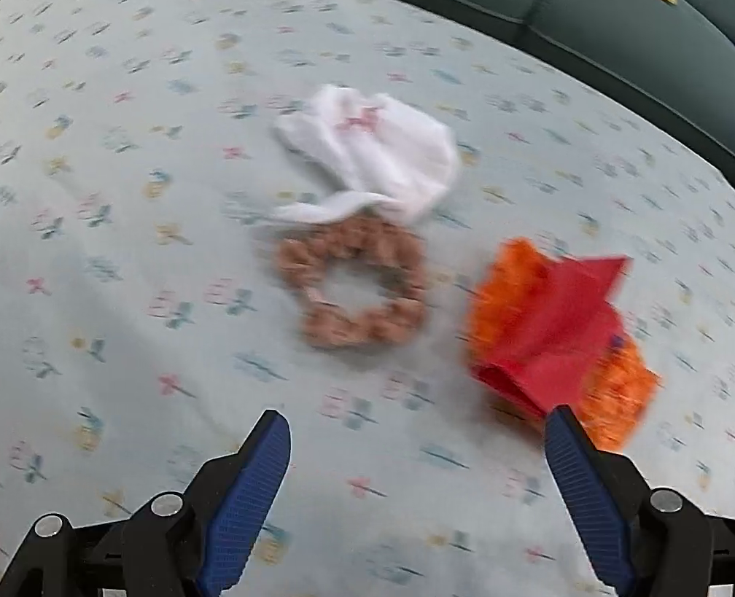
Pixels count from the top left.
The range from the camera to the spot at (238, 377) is 20 centimetres.
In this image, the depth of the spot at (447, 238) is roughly 25 centimetres.
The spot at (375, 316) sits 21 centimetres from the camera.
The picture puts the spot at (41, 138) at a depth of 22 centimetres.
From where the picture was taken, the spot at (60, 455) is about 16 centimetres away.
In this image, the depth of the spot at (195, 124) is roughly 25 centimetres.
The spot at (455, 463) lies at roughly 20 centimetres from the camera.
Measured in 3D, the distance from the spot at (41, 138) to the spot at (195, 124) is 11 centimetres.
